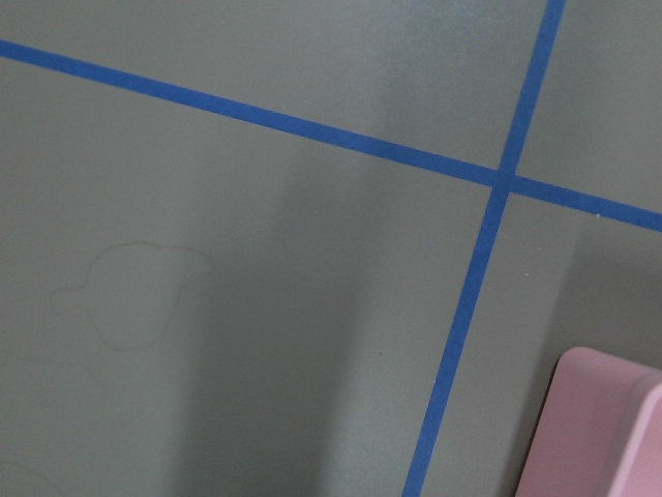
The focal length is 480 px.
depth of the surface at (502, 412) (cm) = 28.0
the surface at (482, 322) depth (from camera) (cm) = 28.1
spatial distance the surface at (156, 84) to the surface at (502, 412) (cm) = 28.7
